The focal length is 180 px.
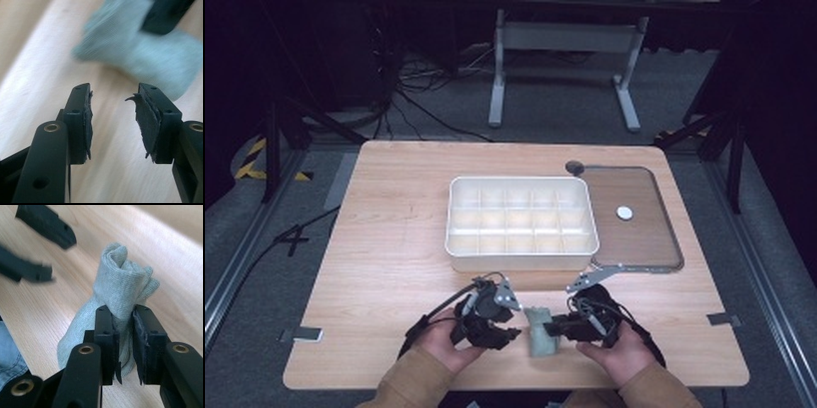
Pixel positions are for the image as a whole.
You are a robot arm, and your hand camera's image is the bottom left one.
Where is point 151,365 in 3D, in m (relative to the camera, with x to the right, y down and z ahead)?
(0.020, 0.023, 0.072)

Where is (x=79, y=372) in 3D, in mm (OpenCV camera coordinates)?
(-6, 20, 55)

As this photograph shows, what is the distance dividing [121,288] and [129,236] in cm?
10.4

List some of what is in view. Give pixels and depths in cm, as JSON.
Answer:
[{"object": "cloth", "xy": [119, 283], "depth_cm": 7.9}]

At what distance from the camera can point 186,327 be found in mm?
127

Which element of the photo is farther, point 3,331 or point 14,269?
point 3,331

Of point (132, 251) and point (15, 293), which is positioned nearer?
point (132, 251)

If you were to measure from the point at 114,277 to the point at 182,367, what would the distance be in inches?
1.70

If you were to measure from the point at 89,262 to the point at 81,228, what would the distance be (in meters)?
0.045

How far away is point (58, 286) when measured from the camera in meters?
0.179

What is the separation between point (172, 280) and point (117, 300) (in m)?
0.076

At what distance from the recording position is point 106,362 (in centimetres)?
7.2

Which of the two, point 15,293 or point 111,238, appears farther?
point 15,293

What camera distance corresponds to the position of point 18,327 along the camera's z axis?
183 mm

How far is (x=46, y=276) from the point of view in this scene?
0.115 m

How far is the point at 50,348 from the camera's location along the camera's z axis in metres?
0.162

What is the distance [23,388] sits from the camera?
0.174ft

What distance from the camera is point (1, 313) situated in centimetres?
19.7
